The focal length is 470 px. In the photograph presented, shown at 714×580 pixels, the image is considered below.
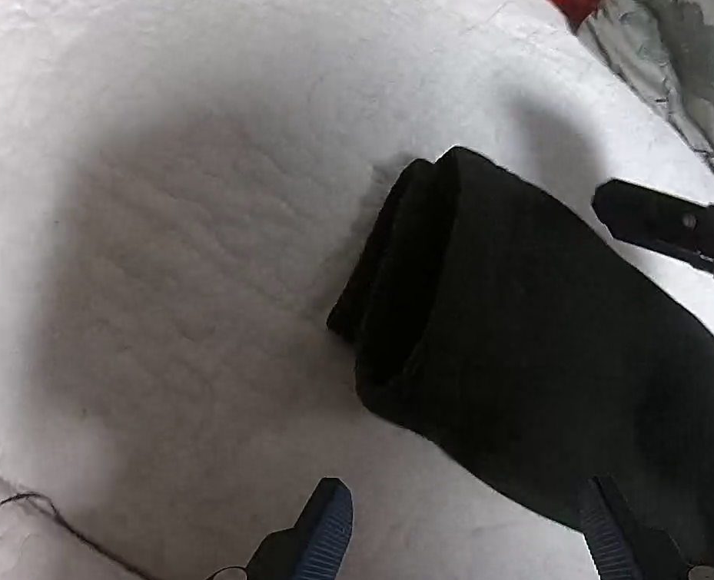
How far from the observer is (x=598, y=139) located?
0.331 meters

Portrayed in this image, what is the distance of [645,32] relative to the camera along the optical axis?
1.342ft

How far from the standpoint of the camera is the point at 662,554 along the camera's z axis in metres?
0.064

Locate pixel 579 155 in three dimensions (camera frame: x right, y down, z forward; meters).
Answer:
(0.151, -0.100, 0.302)

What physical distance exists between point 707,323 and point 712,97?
326 mm

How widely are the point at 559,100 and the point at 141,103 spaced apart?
0.952ft

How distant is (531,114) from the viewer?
29.2cm

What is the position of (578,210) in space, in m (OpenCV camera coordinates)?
(0.134, -0.053, 0.270)

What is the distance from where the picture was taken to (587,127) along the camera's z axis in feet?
1.075

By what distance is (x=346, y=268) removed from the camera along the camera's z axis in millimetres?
187

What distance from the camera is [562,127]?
1.005 ft

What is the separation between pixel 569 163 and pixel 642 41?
0.292 m

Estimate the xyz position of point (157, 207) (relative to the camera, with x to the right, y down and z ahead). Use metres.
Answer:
(-0.079, -0.034, 0.173)

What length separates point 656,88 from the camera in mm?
443

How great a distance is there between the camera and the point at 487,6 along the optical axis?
0.350 metres
